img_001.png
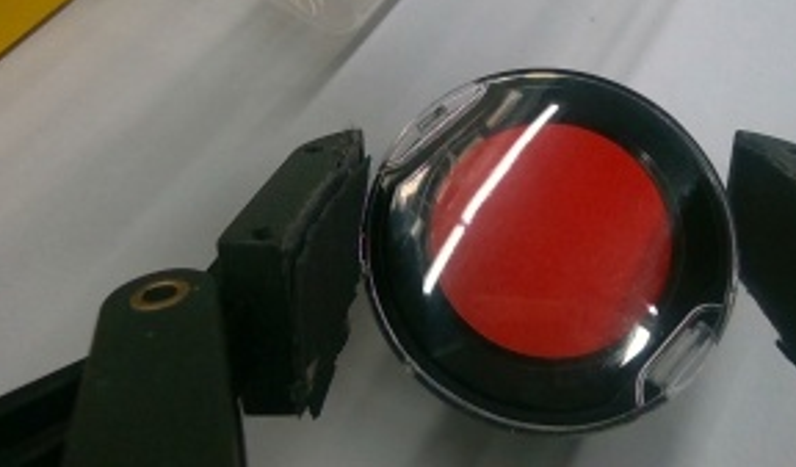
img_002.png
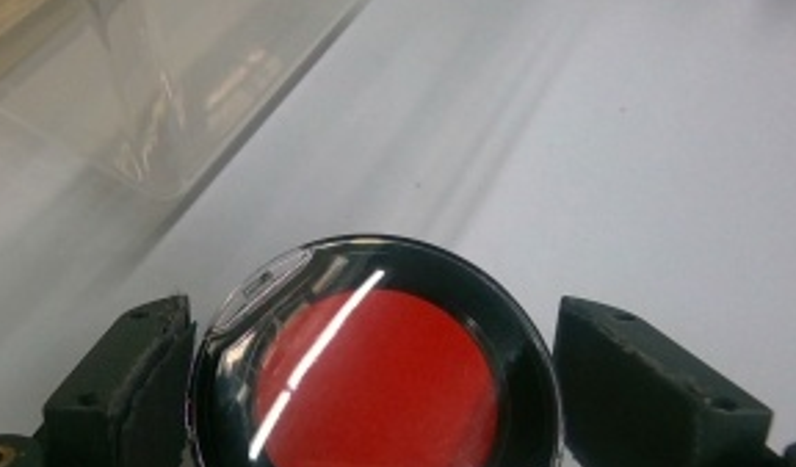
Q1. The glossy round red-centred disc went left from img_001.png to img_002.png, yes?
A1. Yes.

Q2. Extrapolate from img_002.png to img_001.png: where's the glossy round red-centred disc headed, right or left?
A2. Right.

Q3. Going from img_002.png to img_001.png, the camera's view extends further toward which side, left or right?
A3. Left.

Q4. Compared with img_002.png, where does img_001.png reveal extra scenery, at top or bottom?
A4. Bottom.

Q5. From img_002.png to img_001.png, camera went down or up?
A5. Down.

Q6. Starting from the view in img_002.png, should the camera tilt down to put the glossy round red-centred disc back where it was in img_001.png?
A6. Yes.

